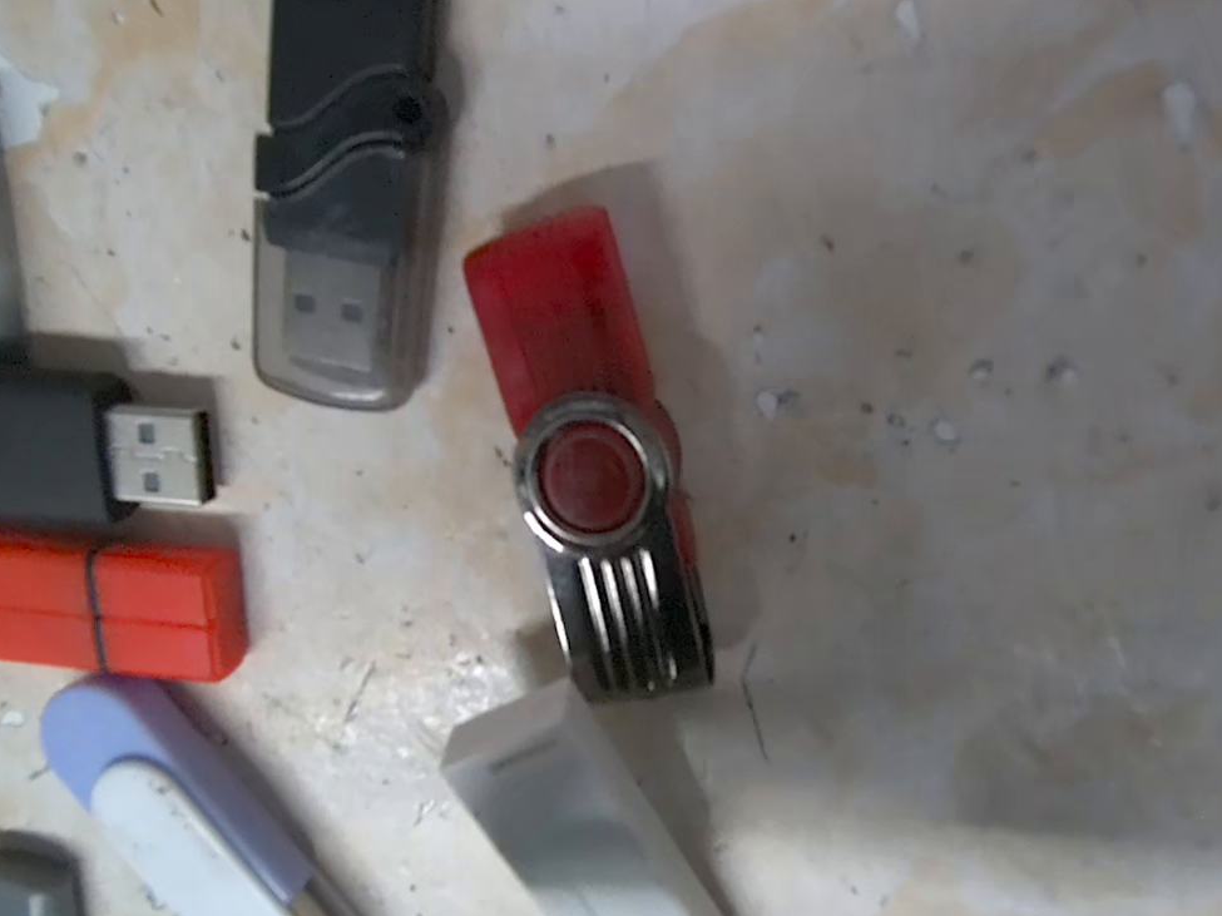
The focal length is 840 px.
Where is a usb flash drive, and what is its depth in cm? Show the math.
Position in the image: (355, 103)
Edge pixels: (268, 126), (434, 140)
Size in pixels = sqrt((434 - 268)^2 + (140 - 126)^2) = 167 px
True size: about 2.0 cm
Distance from the camera = focal length * true size / size in pixels = 840 * 2.0 / 167 = 10.1 cm
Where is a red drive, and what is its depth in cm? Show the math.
Position in the image: (547, 281)
Edge pixels: (539, 223), (651, 695)
Size in pixels = sqrt((651 - 539)^2 + (695 - 223)^2) = 485 px
True size: about 5.4 cm
Distance from the camera = focal length * true size / size in pixels = 840 * 5.4 / 485 = 9.4 cm
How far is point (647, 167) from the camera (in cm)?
9.9
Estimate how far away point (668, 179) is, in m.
0.099
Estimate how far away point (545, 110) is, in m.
0.099
